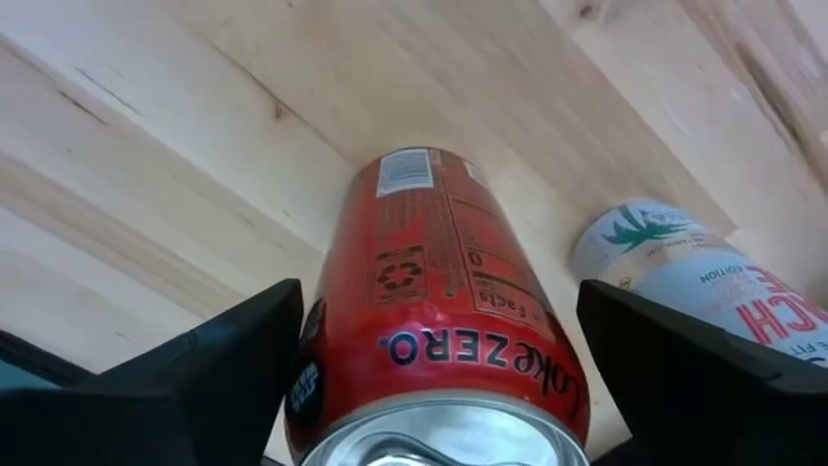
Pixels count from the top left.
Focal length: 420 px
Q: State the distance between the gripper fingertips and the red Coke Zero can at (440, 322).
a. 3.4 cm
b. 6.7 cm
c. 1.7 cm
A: a
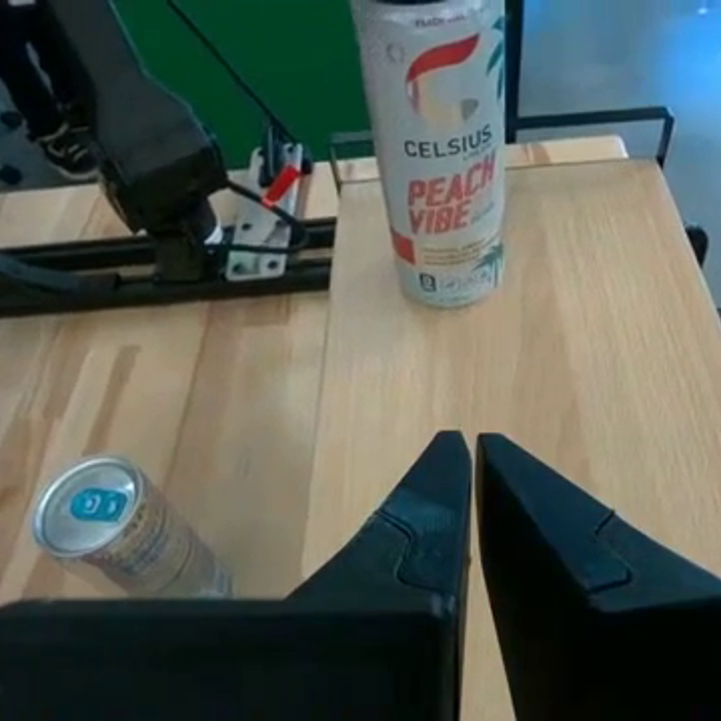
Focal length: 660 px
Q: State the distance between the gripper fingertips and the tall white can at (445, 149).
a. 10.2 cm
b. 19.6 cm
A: b
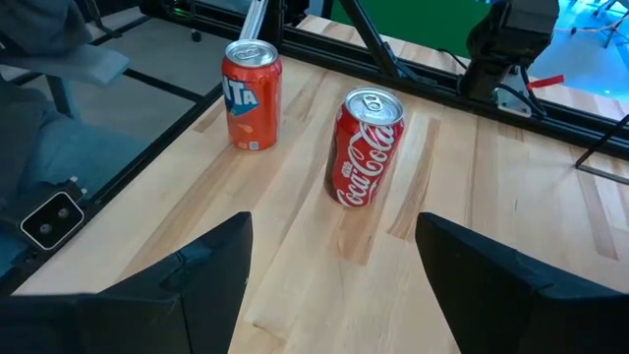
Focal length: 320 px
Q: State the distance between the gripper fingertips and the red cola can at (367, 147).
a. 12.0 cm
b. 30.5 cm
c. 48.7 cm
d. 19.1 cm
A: d
